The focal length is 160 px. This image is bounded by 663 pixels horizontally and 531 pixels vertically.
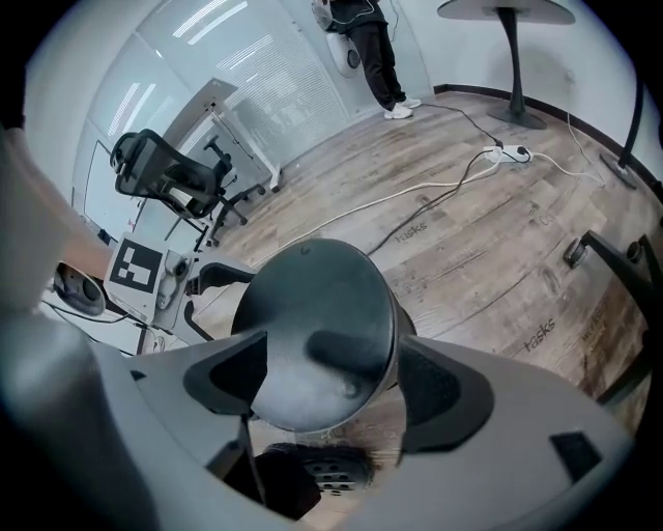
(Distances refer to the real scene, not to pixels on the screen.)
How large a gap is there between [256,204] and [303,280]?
4.247ft

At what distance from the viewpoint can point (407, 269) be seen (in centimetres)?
38.3

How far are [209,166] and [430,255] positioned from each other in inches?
74.13

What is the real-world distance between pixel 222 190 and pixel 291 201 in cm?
75.9

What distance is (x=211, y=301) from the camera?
0.762 m

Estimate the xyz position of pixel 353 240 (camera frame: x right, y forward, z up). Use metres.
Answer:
(0.065, 0.514, 0.071)

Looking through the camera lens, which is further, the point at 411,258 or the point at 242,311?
the point at 411,258

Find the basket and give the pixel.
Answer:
[317, 472]

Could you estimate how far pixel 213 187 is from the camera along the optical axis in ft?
2.733

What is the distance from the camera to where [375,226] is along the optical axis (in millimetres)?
501

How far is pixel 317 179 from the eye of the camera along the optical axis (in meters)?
0.879

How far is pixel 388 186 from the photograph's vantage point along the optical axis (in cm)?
57.3

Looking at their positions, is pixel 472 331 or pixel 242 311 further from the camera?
pixel 472 331

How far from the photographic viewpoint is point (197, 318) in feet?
2.498

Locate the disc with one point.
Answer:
(333, 379)

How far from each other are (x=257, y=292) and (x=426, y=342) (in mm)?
138

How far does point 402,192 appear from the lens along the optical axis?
52.4cm

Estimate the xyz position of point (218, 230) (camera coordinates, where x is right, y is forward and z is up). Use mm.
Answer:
(-1208, 1399, 319)

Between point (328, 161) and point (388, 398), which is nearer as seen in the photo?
point (388, 398)
